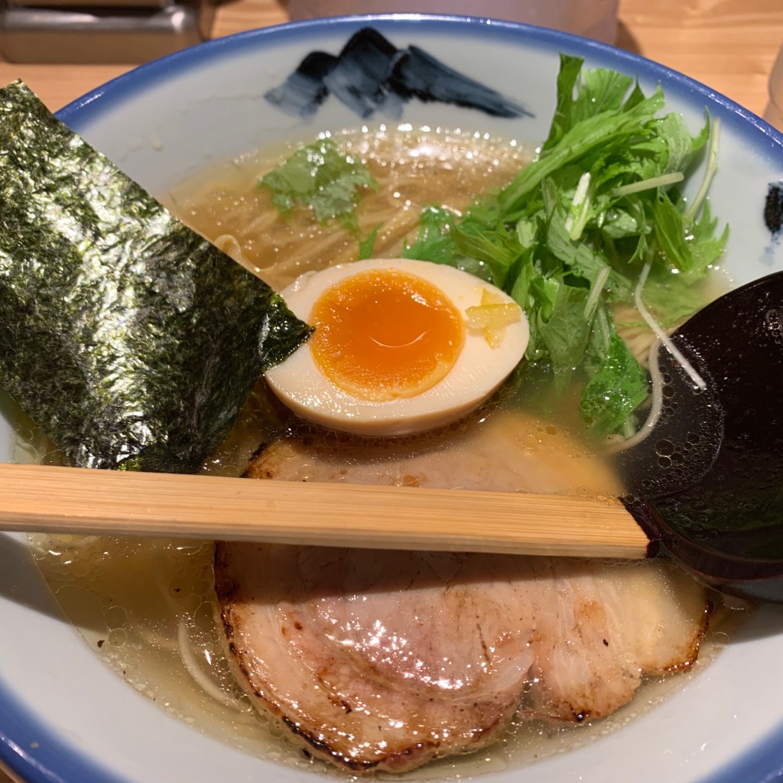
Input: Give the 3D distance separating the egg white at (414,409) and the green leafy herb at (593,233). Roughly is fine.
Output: It comes to 7 centimetres.
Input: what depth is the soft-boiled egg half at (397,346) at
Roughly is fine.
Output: About 22 centimetres from the camera.
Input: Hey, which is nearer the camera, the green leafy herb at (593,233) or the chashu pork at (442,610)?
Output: The chashu pork is closest.
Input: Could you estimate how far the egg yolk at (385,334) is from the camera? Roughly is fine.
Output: Its depth is about 23 centimetres.
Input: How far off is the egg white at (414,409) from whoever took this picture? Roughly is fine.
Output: Looks like 22 centimetres.
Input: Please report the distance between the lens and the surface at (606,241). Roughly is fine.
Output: 25 centimetres or so.
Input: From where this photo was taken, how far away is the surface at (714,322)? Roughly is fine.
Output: 23 centimetres from the camera.
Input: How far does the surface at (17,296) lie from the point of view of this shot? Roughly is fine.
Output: Roughly 21 centimetres.
